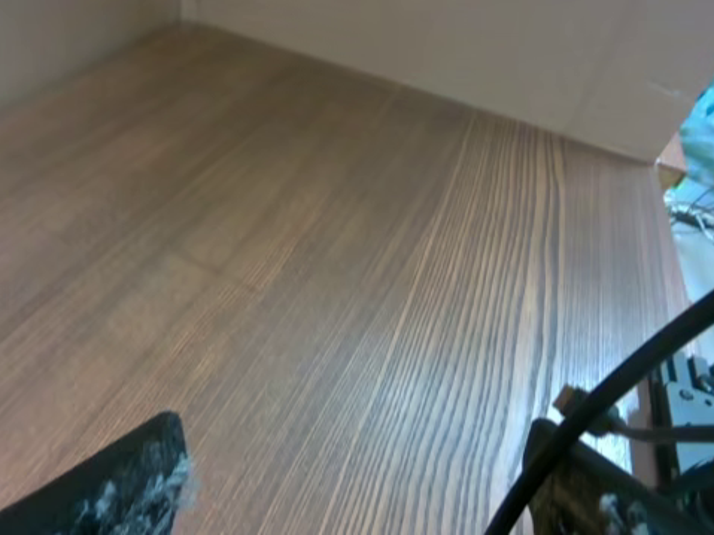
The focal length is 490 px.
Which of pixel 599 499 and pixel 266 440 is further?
pixel 266 440

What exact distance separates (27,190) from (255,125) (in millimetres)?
265

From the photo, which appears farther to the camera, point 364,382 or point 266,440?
point 364,382

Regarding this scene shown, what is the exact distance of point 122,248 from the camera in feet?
1.457

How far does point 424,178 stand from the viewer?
1.965ft

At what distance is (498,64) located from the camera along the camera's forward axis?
2.324ft

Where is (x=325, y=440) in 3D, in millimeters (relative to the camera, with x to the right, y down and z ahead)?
(-23, 124, 347)

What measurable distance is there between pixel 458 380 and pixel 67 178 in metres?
0.437

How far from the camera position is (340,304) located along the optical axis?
43.7 cm

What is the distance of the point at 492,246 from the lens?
1.732 ft

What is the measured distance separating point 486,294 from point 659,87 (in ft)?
1.451

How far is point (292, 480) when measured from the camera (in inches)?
12.80

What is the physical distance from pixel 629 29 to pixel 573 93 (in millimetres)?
103

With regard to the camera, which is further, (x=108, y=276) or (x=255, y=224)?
(x=255, y=224)

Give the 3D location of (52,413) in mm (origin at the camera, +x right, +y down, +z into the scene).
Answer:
(-209, 100, 331)

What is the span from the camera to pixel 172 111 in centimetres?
61.5

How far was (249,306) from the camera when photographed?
42.0 centimetres

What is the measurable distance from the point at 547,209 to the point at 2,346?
569 millimetres

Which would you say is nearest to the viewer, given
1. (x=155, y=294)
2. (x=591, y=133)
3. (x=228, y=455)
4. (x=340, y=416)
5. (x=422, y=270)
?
(x=228, y=455)

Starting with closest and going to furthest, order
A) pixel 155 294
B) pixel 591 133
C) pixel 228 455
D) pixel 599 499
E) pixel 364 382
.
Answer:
pixel 599 499 → pixel 228 455 → pixel 364 382 → pixel 155 294 → pixel 591 133

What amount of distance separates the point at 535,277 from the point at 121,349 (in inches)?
15.56

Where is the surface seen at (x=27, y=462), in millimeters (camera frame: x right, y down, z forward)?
(-210, 125, 307)

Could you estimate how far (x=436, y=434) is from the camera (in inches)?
14.34
